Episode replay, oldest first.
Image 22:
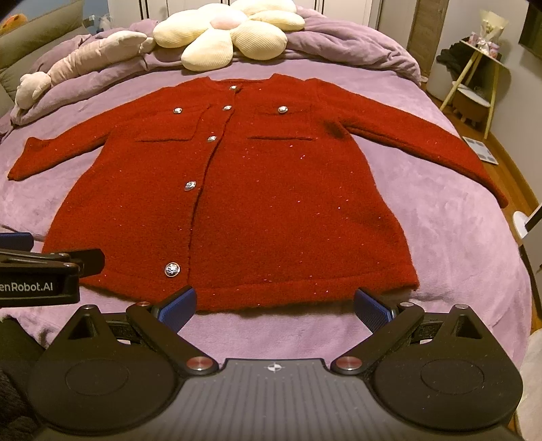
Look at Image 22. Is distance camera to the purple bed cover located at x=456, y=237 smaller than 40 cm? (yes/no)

yes

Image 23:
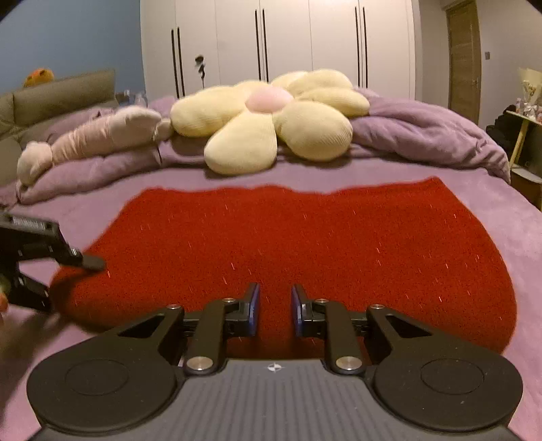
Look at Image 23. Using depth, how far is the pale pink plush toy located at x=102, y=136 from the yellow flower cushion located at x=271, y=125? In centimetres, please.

49.9

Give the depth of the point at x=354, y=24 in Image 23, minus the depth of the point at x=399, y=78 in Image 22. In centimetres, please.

76.9

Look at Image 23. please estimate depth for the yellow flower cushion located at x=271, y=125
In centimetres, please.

57.1

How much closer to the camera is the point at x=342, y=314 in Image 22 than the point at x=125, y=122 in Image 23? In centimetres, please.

31.1

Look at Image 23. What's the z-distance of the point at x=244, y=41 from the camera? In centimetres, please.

170.7

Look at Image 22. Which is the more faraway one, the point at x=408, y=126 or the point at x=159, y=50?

point at x=159, y=50

